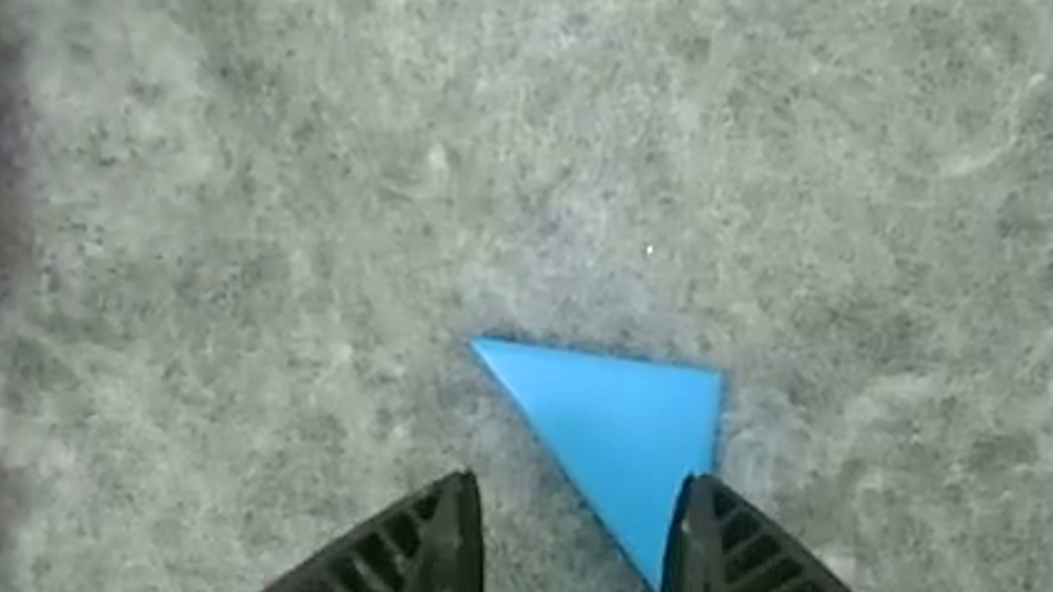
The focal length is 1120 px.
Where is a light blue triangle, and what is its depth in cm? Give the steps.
Location: (618, 416)
Endpoints: (563, 469), (697, 369)
Size in pixels = √((697 − 563)² + (469 − 369)²) = 167 px
Real size ≈ 2.2 cm
Depth = focal length × real size ÷ size in pixels = 1120 × 2.2 ÷ 167 = 14.8 cm
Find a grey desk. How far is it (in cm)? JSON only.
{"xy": [942, 38], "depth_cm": 17.0}
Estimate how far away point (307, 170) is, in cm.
15.4
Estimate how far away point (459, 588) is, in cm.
12.1
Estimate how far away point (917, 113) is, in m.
0.168
